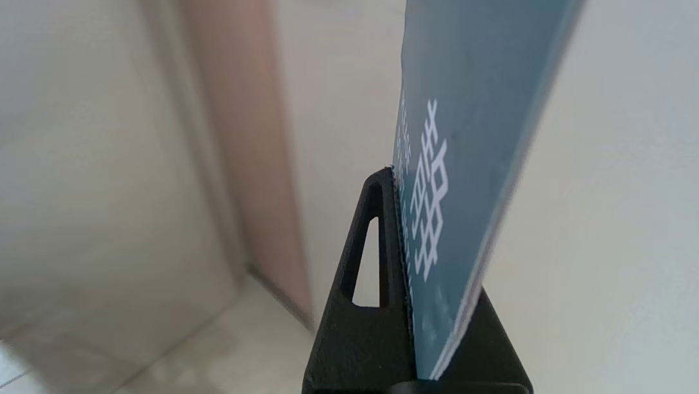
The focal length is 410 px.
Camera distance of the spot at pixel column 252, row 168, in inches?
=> Around 33.2 inches.
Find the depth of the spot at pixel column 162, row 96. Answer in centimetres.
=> Around 75.3 centimetres.
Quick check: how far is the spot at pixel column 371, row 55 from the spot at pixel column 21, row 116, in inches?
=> Around 20.9 inches.
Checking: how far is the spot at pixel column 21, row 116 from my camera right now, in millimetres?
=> Around 598 millimetres.
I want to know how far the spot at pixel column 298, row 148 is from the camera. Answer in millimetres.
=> Around 604 millimetres.
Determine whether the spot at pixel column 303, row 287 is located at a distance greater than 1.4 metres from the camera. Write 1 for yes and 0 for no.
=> 0
